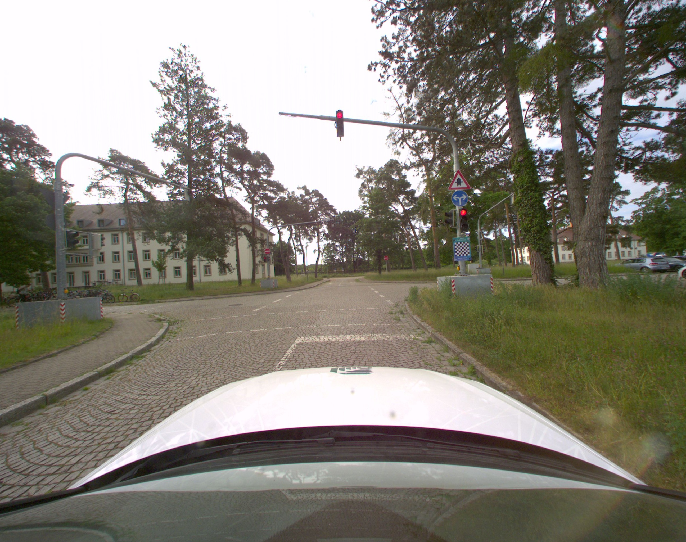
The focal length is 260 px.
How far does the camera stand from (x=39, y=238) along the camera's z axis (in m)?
22.2

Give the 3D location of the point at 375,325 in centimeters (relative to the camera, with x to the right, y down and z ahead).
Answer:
(77, 153, 704)

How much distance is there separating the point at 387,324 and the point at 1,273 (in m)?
32.0

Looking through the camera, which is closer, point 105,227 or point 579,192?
point 579,192

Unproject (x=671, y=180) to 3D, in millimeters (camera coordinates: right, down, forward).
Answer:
(13915, -3788, 11030)

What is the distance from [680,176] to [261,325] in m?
16.2

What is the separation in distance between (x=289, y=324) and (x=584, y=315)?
23.1 feet

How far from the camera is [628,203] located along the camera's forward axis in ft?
213

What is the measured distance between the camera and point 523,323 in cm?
509

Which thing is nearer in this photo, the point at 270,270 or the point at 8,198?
the point at 8,198

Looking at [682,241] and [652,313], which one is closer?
[652,313]

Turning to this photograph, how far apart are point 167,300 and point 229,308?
10878 mm

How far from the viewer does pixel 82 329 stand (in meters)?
7.60

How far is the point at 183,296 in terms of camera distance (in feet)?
69.7

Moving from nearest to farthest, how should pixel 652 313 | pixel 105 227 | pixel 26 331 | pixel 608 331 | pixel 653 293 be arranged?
pixel 608 331, pixel 652 313, pixel 653 293, pixel 26 331, pixel 105 227

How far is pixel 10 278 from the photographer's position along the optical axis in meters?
21.4

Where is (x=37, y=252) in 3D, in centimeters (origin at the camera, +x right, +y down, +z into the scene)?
(-2953, -163, 2445)

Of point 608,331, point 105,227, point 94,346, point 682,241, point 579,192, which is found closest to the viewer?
point 608,331

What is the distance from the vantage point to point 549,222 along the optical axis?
9.50m

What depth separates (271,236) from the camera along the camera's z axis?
213 feet

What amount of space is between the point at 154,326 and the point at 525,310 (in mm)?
11070

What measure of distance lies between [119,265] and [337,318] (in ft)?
198

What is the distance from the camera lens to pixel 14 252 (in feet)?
70.8
